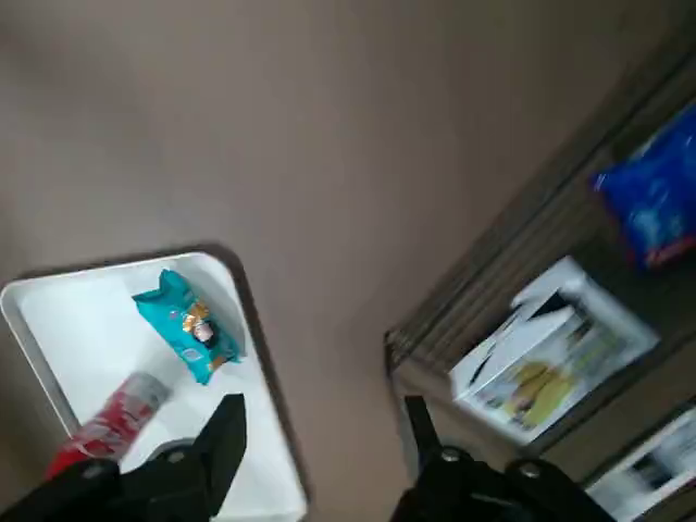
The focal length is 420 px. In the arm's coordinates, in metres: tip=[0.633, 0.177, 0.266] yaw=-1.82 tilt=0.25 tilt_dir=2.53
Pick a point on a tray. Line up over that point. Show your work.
Tray: at (83, 336)
Going straight down, the gripper lands at: (365, 227)
Offset right in the picture ≈ -0.316 m
Offset up in the picture ≈ -0.133 m
Picture right, in the arm's axes = (cos(yaw), sin(yaw)) = (cos(-1.82), sin(-1.82)) = (-0.247, -0.969)
Picture up, in the arm's axes = (-sin(yaw), cos(yaw)) = (0.969, -0.247)
Move = offset right · picture right + offset up · picture up = -0.316 · (-0.247, -0.969) + (-0.133) · (0.969, -0.247) = (-0.051, 0.339) m
New position = tip + move = (0.633, 0.177) + (-0.051, 0.339) = (0.582, 0.516) m
Distance to move = √((-0.051)² + 0.339²) = 0.343 m
Already lined up (within 0.02 m)? 0.343 ≥ 0.02, so no
